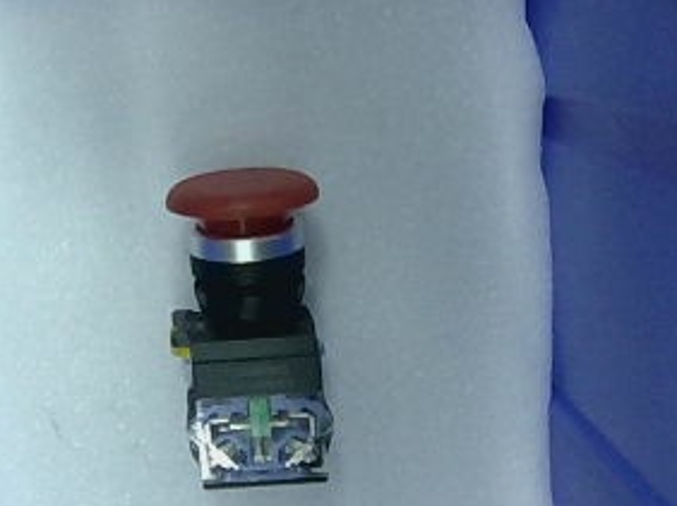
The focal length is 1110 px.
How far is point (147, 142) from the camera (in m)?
0.30
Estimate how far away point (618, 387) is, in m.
0.26
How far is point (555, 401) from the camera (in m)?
0.30
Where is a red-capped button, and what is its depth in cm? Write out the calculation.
Location: (246, 200)
Edges: (166, 202), (310, 202)
Size in pixels = 310 − 166 = 144 px
Physical size ≈ 3.5 cm
Distance from the camera = focal length × physical size ÷ size in pixels = 1110 × 3.5 ÷ 144 = 27.0 cm
